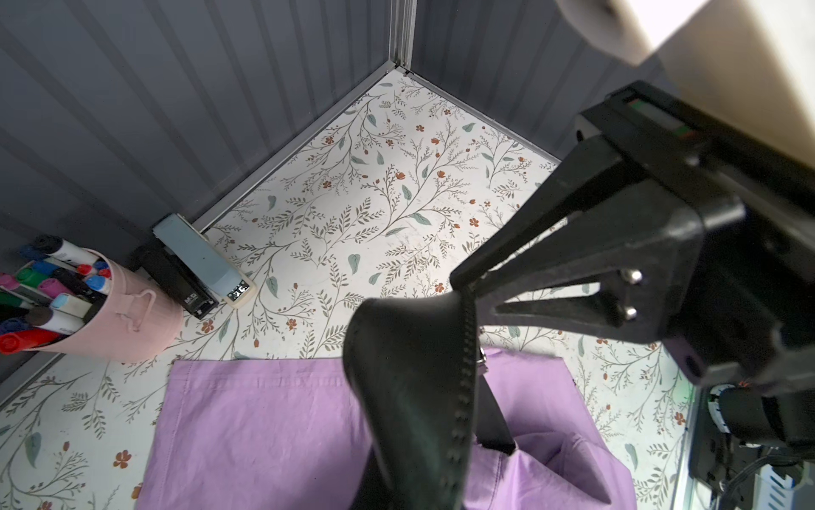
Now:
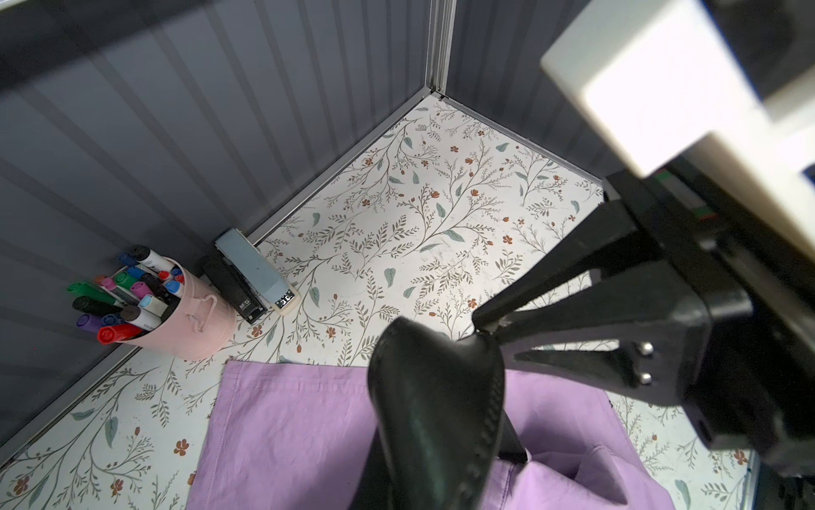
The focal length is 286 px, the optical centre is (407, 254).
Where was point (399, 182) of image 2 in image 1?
[362, 162]
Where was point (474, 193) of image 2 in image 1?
[440, 174]
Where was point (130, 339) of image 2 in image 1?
[45, 346]
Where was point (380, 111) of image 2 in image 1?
[340, 85]
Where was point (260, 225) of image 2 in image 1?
[208, 209]
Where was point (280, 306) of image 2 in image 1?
[233, 298]
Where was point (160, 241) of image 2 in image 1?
[81, 230]
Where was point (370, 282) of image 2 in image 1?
[333, 269]
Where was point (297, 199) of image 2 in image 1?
[250, 181]
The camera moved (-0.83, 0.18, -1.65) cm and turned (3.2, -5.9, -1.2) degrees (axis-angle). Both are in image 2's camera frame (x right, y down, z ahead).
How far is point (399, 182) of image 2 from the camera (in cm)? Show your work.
Match in image 1: (362, 162)
Lens distortion: small
Corrected for the turn = (362, 162) rotated by (-3.2, 5.9, 1.2) degrees = (394, 180)
Shift in x = 394 - 399 = -5 px, too small to triangulate
Depth by eye ≈ 54.2 cm
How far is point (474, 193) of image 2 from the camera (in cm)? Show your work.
Match in image 1: (440, 174)
Lens distortion: small
Corrected for the turn = (440, 174) rotated by (-3.2, 5.9, 1.2) degrees = (471, 191)
Shift in x = 471 - 474 = -3 px, too small to triangulate
Depth by eye ≈ 53.4 cm
